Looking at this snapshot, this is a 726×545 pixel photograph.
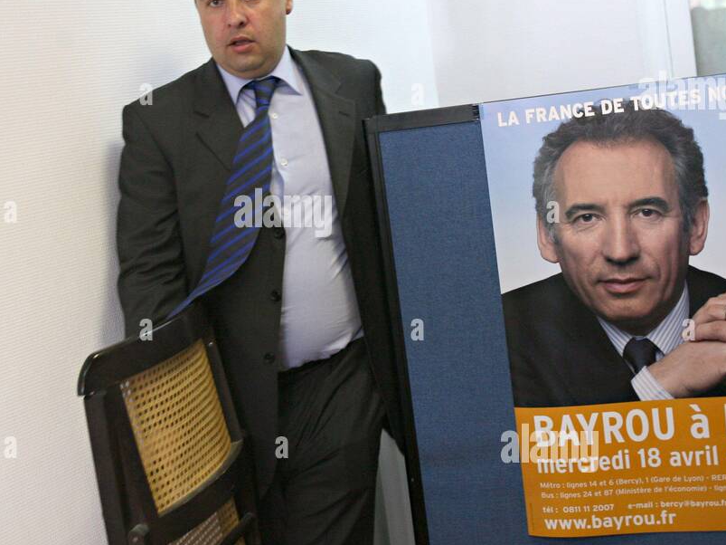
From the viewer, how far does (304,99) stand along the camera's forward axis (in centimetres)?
209

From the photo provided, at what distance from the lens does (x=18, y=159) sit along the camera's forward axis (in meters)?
1.72

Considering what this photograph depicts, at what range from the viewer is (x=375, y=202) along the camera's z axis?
5.84 feet

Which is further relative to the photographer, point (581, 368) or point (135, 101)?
point (135, 101)

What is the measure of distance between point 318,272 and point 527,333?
483mm

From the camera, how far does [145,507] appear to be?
1416 millimetres

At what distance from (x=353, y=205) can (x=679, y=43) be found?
1.87 m

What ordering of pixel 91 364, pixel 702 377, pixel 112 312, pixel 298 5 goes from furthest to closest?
pixel 298 5 > pixel 112 312 > pixel 702 377 > pixel 91 364

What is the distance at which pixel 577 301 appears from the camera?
1.69 m

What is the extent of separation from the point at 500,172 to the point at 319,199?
1.50 feet

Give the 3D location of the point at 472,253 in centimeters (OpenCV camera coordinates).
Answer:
(18, -3, 172)

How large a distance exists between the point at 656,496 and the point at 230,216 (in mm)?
897

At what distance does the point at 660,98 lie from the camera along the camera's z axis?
1654 mm

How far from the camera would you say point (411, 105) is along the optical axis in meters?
3.46

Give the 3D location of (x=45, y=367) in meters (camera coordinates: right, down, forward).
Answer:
(-0.56, 0.17, 1.76)

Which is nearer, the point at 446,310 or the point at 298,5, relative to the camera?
the point at 446,310

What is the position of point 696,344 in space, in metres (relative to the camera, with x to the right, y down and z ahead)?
(0.53, 0.11, 1.67)

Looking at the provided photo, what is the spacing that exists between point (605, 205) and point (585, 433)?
0.37 meters

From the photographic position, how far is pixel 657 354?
168 centimetres

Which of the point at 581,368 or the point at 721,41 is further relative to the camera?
the point at 721,41

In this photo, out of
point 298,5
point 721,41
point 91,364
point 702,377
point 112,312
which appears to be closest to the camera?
point 91,364

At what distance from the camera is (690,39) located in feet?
11.3

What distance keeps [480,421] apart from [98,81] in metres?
0.99
